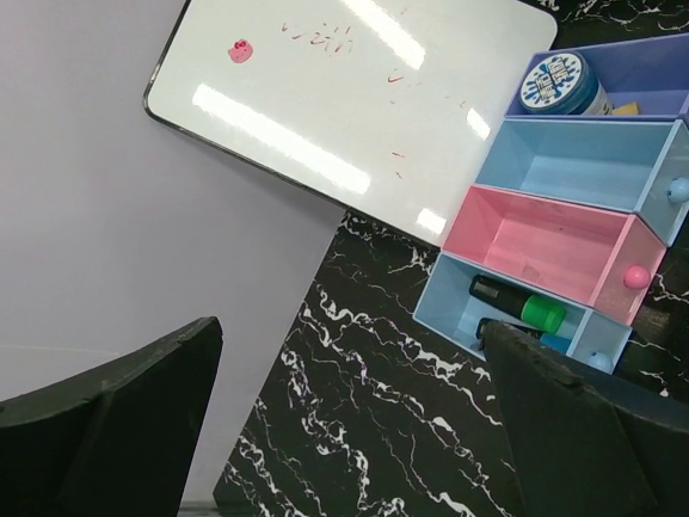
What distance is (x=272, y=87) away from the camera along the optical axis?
1.807ft

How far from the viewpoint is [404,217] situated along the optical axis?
1.735 ft

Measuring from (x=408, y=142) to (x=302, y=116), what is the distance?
12.7 cm

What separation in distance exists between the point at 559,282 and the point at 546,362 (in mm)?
365

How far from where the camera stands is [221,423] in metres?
0.744

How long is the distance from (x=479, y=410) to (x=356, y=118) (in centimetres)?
34.4

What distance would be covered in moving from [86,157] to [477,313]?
482 mm

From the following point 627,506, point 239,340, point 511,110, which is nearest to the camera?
point 627,506

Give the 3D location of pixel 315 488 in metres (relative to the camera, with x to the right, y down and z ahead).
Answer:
(-0.037, 0.297, 0.591)

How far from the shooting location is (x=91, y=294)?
59.4 cm

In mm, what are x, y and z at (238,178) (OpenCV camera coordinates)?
(-147, -111, 652)

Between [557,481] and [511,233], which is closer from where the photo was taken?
[557,481]

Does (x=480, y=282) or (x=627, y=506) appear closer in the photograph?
(x=627, y=506)

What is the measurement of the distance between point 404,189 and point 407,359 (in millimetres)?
200

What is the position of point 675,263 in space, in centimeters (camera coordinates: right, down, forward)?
(27.0, 0.4, 36.9)

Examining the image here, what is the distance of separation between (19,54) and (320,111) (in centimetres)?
31.9

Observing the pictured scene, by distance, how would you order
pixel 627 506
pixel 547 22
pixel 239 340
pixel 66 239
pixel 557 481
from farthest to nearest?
pixel 239 340 → pixel 66 239 → pixel 547 22 → pixel 557 481 → pixel 627 506

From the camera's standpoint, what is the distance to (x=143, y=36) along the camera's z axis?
0.553m

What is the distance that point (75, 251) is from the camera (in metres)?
0.572

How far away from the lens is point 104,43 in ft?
1.755

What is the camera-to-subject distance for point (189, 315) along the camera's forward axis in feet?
2.193

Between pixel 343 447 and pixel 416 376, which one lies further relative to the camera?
pixel 343 447

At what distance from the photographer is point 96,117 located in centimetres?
54.8
